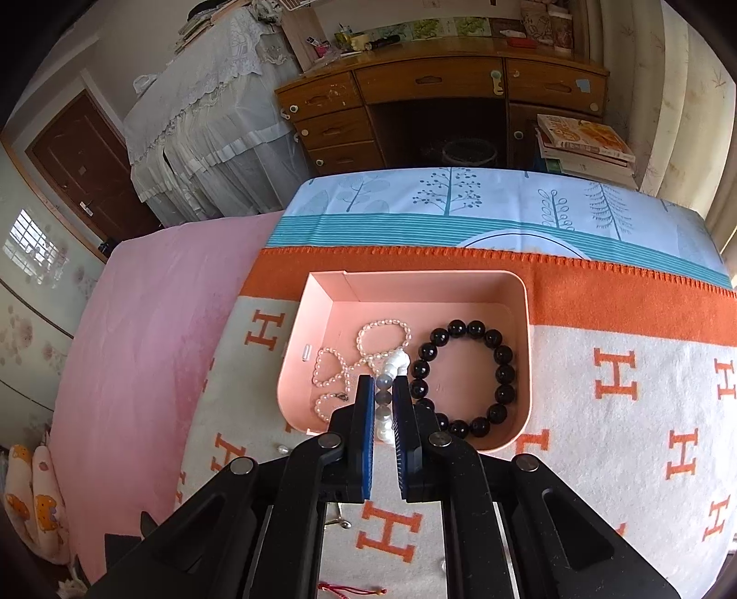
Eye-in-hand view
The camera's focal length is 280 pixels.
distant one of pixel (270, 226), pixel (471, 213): Pixel (270, 226).
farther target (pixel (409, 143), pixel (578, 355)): Pixel (409, 143).
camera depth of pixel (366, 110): 32.9 inches.
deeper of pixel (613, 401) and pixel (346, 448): Pixel (613, 401).
